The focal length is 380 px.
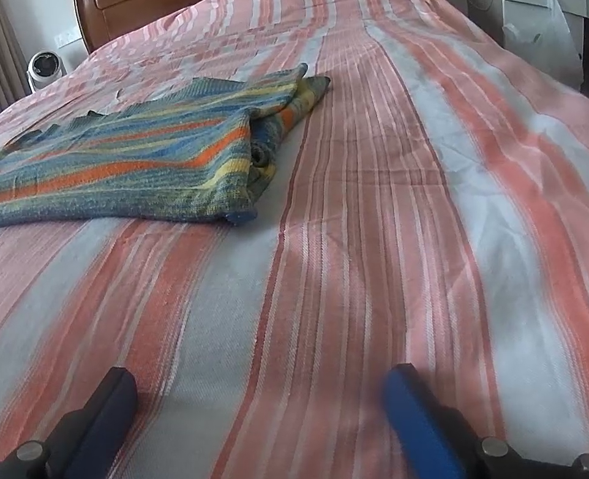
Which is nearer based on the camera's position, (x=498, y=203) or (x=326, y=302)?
(x=326, y=302)

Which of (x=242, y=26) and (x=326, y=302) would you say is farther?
(x=242, y=26)

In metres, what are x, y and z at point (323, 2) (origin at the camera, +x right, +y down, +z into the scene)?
(0.121, -0.836, 1.138)

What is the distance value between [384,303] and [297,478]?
0.057m

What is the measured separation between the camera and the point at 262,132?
0.727 feet

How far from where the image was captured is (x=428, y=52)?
1.158ft

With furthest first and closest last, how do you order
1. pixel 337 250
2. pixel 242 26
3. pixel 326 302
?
pixel 242 26 > pixel 337 250 > pixel 326 302

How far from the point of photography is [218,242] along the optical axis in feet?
0.471

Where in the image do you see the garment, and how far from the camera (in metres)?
(131, 164), 0.214 metres

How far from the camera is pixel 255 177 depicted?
0.602 feet

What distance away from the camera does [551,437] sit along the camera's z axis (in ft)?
0.213

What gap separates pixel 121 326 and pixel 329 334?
0.217 feet

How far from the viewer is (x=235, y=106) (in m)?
0.280

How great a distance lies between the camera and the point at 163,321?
0.111 metres

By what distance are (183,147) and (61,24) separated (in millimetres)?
2296

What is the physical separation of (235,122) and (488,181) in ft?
0.472

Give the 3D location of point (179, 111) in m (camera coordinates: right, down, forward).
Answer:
(-0.098, -0.113, 0.305)

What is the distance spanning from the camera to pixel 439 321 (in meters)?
0.100
